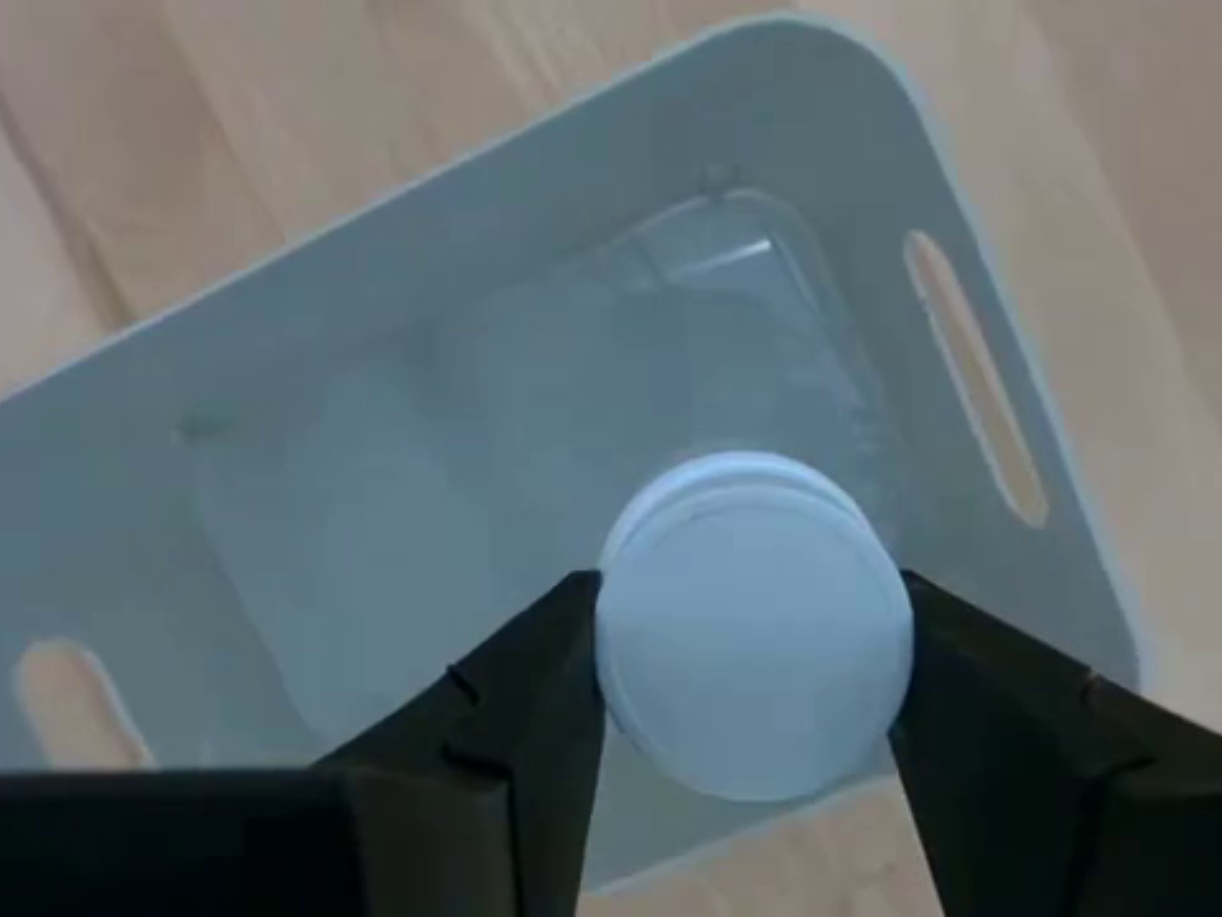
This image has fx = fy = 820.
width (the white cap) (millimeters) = 34
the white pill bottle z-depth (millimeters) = 87
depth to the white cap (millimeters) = 87
